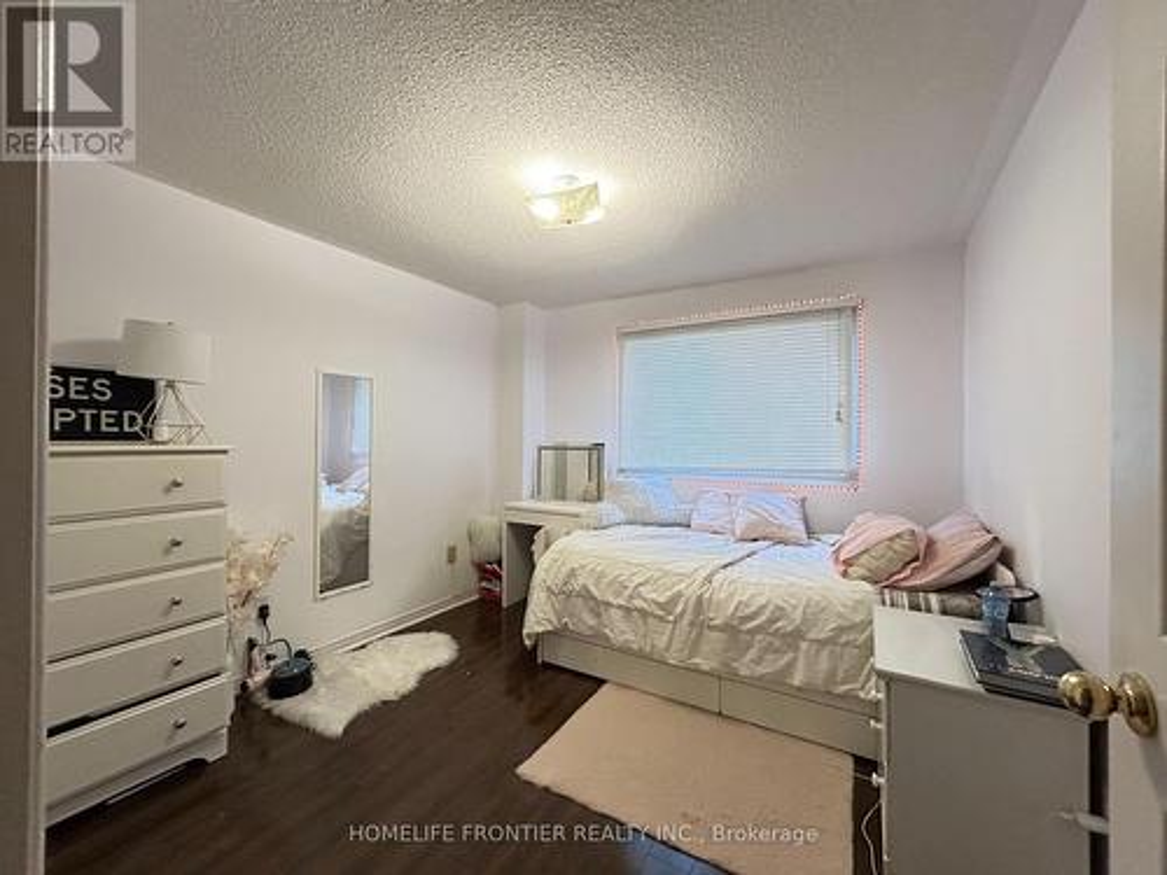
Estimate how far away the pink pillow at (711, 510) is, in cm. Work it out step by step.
Opposite edges: (712, 490), (712, 533)
Physical span ≈ 28.4 cm
Span in the image = 533 − 490 = 43 px
Focal length ≈ 490 px
Distance = focal length × physical span / span in the image = 490 × 28.4 / 43 = 323.6 cm
